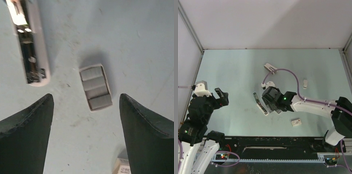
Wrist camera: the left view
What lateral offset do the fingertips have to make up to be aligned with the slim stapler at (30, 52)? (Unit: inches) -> left: 2.3
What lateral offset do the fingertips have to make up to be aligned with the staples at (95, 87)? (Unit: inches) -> right: 0.5
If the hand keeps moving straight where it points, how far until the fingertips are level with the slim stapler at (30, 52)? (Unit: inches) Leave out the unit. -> 2.3
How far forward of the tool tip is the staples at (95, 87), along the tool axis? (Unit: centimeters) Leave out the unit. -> 5.2
